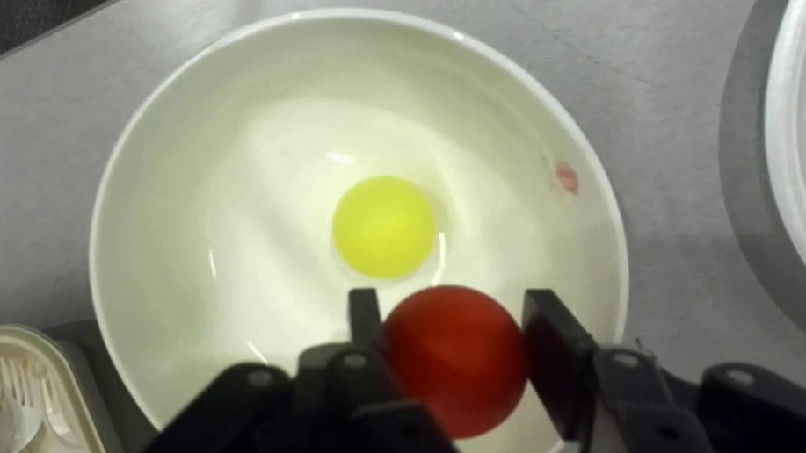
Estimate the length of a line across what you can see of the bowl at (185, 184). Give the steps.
Physical span ≈ 17.2 cm
Opposite edges: (91, 246), (592, 151)
Apparent span = sqrt((592 - 91)^2 + (246 - 151)^2) = 510 px
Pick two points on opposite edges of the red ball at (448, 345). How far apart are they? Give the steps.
Physical span ≈ 3.9 cm
Opposite edges: (402, 301), (514, 409)
Apparent span = sqrt((514 - 402)^2 + (409 - 301)^2) = 156 px
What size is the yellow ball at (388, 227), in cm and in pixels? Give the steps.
Physical span ≈ 4.1 cm
Opposite edges: (332, 227), (437, 227)
Apparent span = 437 - 332 = 105 px
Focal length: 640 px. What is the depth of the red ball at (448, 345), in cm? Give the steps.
Distance from the camera = focal length * physical span / apparent span = 640 * 3.9 / 156 = 16.0 cm
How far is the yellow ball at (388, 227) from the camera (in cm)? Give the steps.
Distance from the camera = focal length * physical span / apparent span = 640 * 4.1 / 105 = 25.0 cm
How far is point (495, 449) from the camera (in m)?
0.23
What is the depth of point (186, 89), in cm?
22.2
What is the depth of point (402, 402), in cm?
10.6
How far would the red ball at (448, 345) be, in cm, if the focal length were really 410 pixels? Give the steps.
Distance from the camera = focal length * physical span / apparent span = 410 * 3.9 / 156 = 10.2 cm
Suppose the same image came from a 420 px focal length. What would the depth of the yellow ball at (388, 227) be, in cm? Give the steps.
Distance from the camera = focal length * physical span / apparent span = 420 * 4.1 / 105 = 16.4 cm
